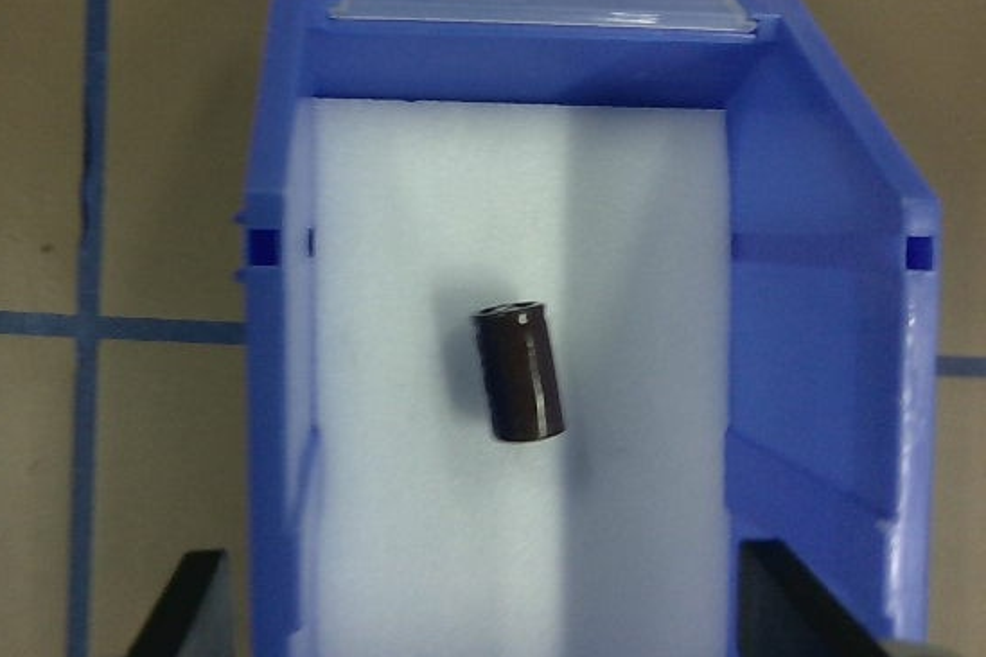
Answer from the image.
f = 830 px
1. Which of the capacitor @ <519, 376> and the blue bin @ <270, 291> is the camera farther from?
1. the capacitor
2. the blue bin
1
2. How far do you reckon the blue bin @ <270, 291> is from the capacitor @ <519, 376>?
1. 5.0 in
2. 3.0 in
1
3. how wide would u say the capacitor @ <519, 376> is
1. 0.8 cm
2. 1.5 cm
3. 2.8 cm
3
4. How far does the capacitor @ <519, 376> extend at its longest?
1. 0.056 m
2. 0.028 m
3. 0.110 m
1
